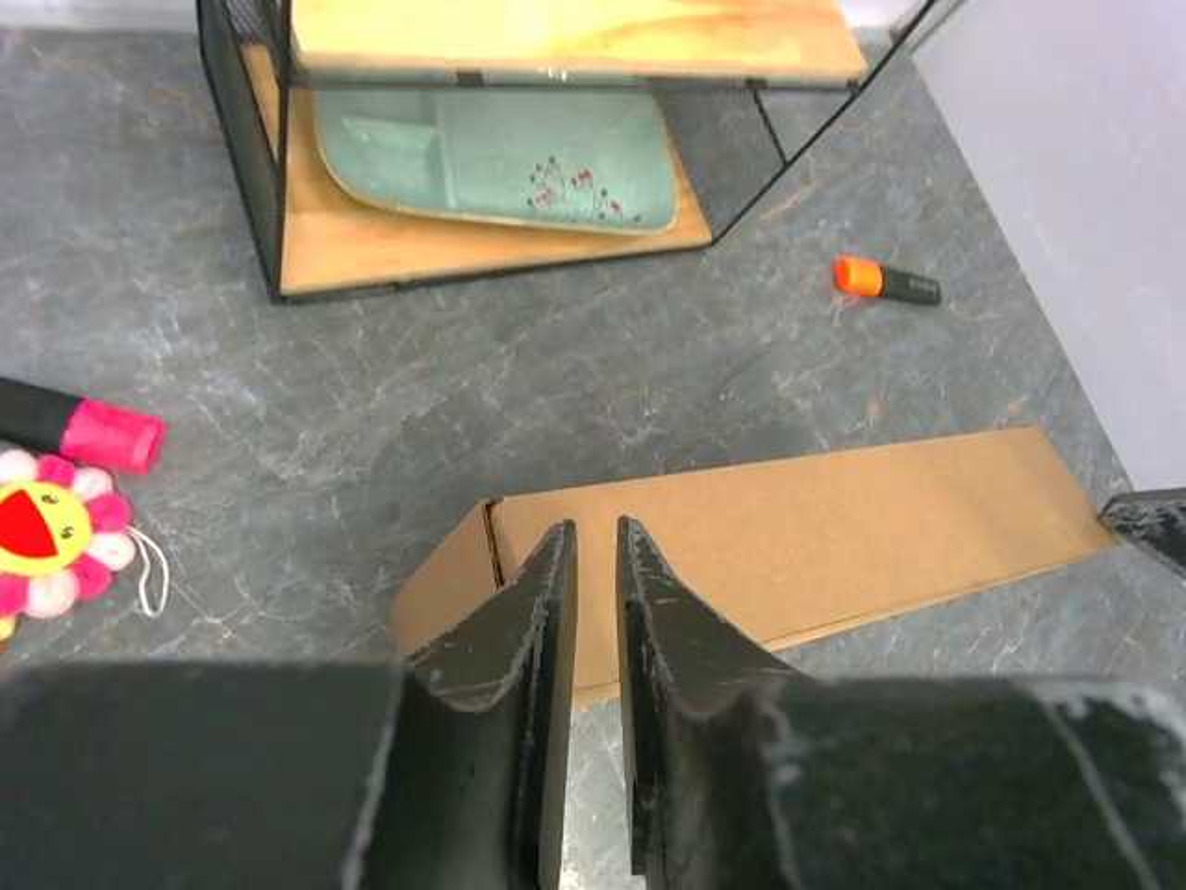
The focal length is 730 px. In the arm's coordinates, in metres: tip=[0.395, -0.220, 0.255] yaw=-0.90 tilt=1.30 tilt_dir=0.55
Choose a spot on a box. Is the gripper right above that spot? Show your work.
Box: pixel (805, 547)
Going straight down, the gripper lands at: (406, 658)
Error right in the picture ≈ 0.098 m
Error up in the picture ≈ 0.021 m
Picture right, in the arm's axes = (cos(yaw), sin(yaw)) = (cos(-0.90), sin(-0.90)) = (0.622, -0.783)
Picture up, in the arm's axes = (-sin(yaw), cos(yaw)) = (0.783, 0.622)
Move = error right * picture right + error up * picture up = 0.098 * (0.622, -0.783) + 0.021 * (0.783, 0.622) = (0.077, -0.064) m
New position = tip + move = (0.395, -0.220) + (0.077, -0.064) = (0.472, -0.284) m
Length of the move = sqrt(0.077^2 + (-0.064)^2) = 0.100 m
Lined up (within 0.02 m)? 0.100 >= 0.02, so no
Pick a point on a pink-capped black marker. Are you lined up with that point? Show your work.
Pink-capped black marker: pixel (47, 421)
Going straight down, the gripper lands at: (406, 658)
Error right in the picture ≈ -0.165 m
Error up in the picture ≈ 0.089 m
Picture right, in the arm's axes = (cos(yaw), sin(yaw)) = (cos(-0.90), sin(-0.90)) = (0.622, -0.783)
Picture up, in the arm's axes = (-sin(yaw), cos(yaw)) = (0.783, 0.622)
Move = error right * picture right + error up * picture up = -0.165 * (0.622, -0.783) + 0.089 * (0.783, 0.622) = (-0.033, 0.185) m
New position = tip + move = (0.395, -0.220) + (-0.033, 0.185) = (0.362, -0.035) m
Length of the move = sqrt((-0.033)^2 + 0.185^2) = 0.188 m
Lined up (within 0.02 m)? 0.188 >= 0.02, so no
